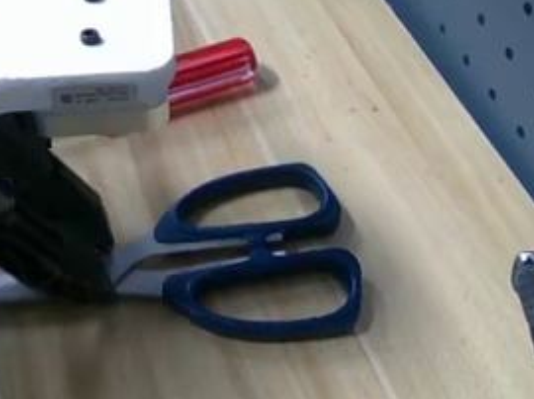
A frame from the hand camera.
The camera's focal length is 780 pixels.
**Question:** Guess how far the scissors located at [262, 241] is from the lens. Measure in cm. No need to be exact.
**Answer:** about 31cm

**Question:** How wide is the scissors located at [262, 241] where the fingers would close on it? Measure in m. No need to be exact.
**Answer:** about 0.09m

